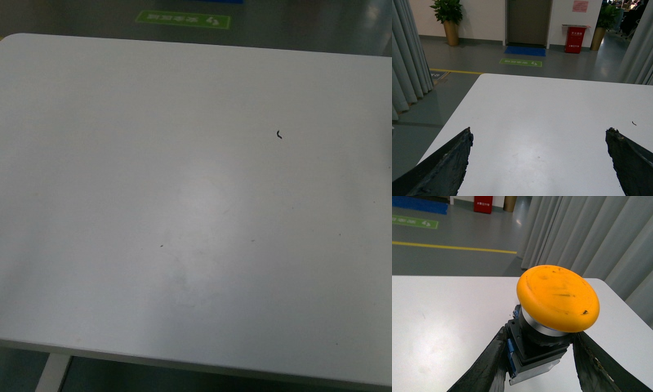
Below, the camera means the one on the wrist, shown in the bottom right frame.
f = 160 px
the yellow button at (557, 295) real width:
4 cm
